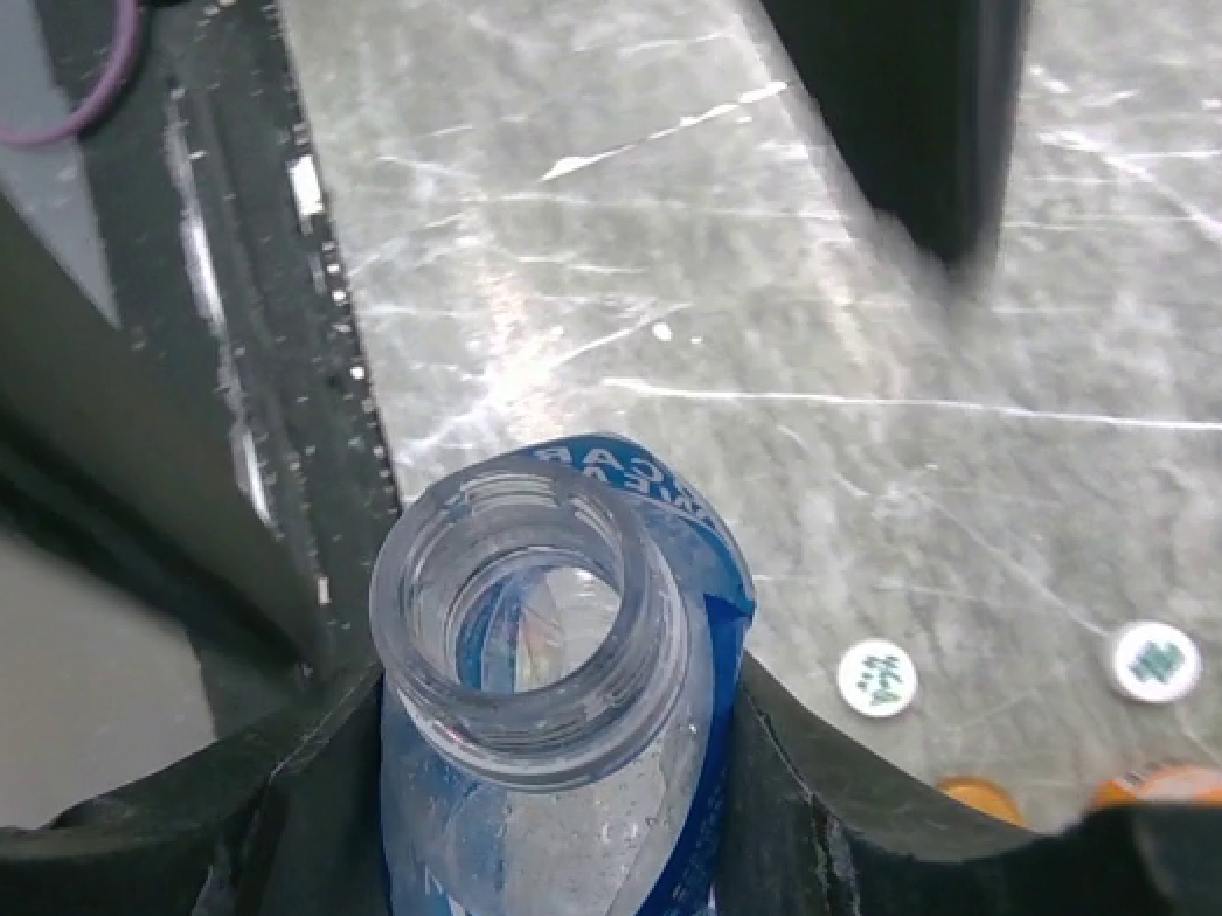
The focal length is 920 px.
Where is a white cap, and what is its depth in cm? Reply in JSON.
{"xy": [1153, 664], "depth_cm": 33.4}
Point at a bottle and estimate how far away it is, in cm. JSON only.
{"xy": [561, 606], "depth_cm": 11.2}
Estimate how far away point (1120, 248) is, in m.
0.354
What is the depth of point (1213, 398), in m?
0.344
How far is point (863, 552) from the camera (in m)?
0.370
